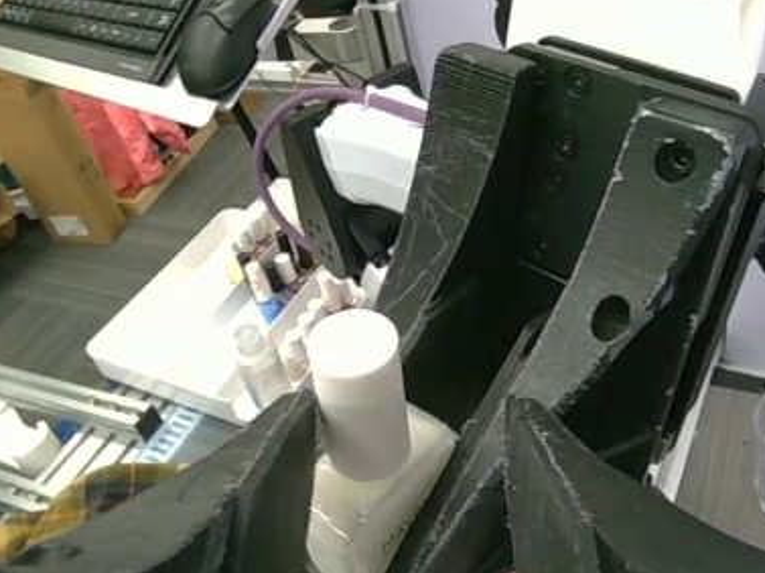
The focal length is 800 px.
(1) Does the white cap at pixel x=352, y=342 measure less than 3 centimetres from side to side?
Solution: Yes.
(2) Estimate the distance between the camera and the bottle at pixel x=384, y=458. Give it in cm. Roughly is fine.
Solution: About 15 centimetres.
